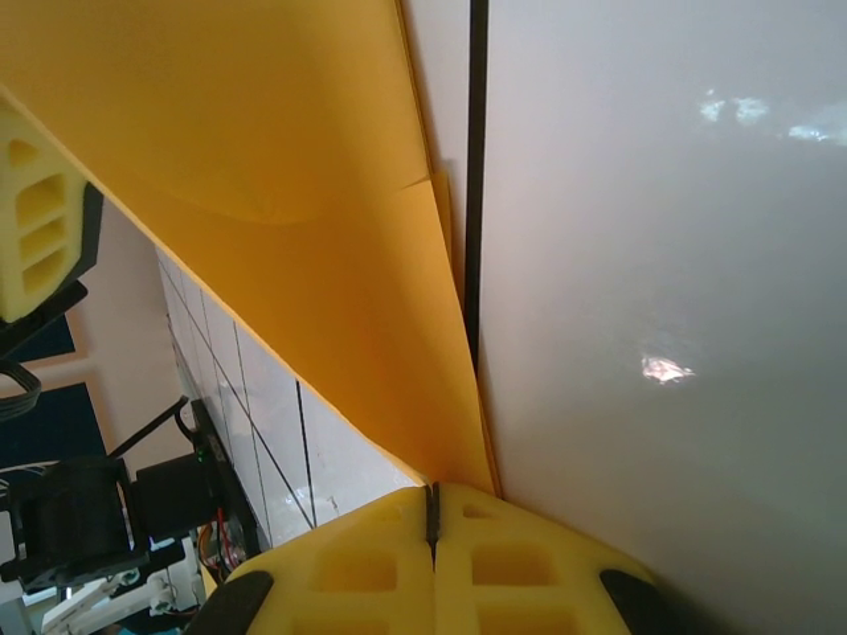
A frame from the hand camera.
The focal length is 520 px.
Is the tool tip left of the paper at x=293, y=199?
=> No
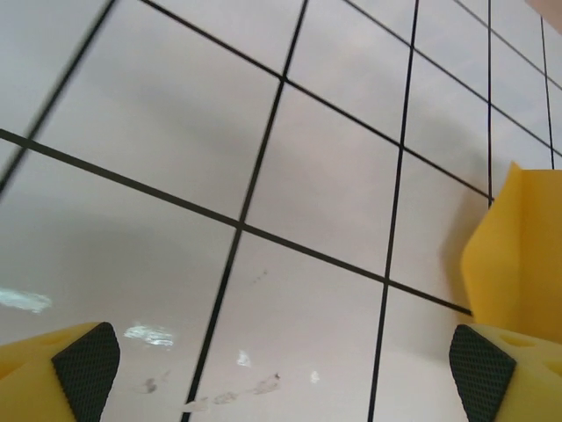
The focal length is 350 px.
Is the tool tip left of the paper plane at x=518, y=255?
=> Yes
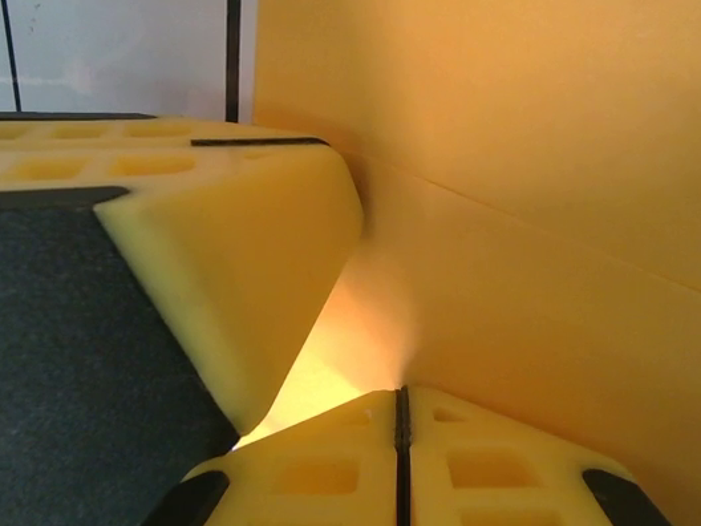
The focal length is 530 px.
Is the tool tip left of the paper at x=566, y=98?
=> Yes
